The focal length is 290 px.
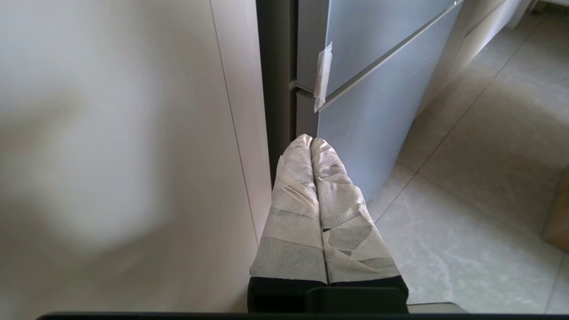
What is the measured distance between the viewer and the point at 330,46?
37.8 centimetres

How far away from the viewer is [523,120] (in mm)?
1584

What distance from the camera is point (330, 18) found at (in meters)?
0.342

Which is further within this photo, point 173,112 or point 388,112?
point 388,112

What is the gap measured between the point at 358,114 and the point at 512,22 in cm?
243.8

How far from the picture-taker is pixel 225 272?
0.715 metres

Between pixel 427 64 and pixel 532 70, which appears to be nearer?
pixel 427 64

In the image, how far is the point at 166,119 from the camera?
34.5 cm

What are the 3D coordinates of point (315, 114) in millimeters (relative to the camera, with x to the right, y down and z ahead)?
(46, -72, 456)

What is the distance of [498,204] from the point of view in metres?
1.257

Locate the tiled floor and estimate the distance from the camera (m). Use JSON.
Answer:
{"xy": [467, 214], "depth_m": 1.229}

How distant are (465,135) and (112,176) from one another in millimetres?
1641

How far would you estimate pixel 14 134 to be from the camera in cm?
24.1

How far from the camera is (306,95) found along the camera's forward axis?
0.455 m

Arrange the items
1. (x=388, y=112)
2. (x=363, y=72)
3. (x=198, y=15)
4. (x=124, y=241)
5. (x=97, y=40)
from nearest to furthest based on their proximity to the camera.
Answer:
(x=97, y=40), (x=198, y=15), (x=124, y=241), (x=363, y=72), (x=388, y=112)

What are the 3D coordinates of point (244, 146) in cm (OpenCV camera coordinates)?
(-7.1, -2.4, 49.0)

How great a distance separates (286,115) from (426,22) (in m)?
0.399

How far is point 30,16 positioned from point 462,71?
84.37 inches
